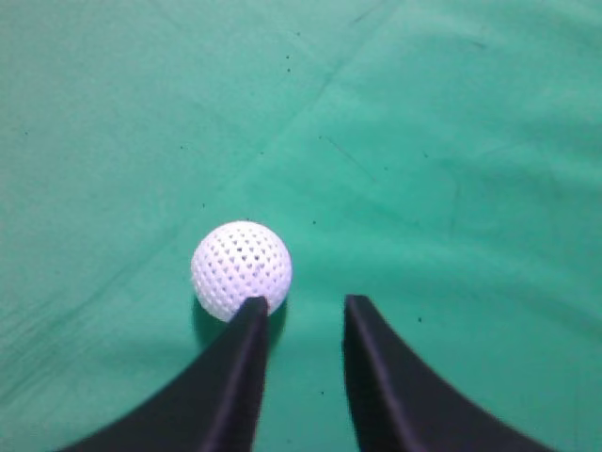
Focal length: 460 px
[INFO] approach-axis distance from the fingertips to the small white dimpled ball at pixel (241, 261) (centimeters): 5
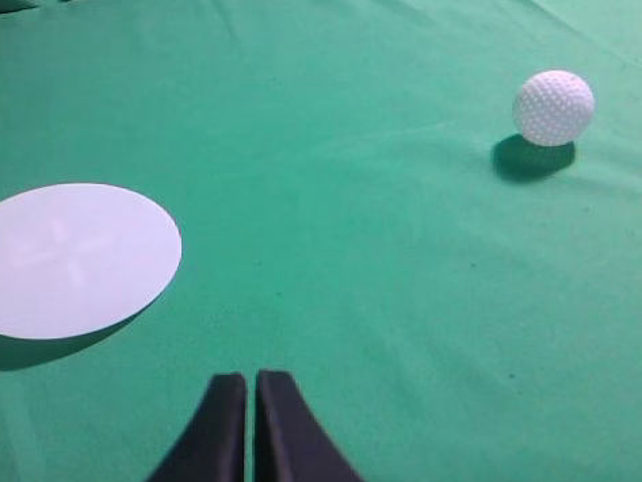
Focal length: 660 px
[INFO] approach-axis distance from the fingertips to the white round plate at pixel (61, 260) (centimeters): 21
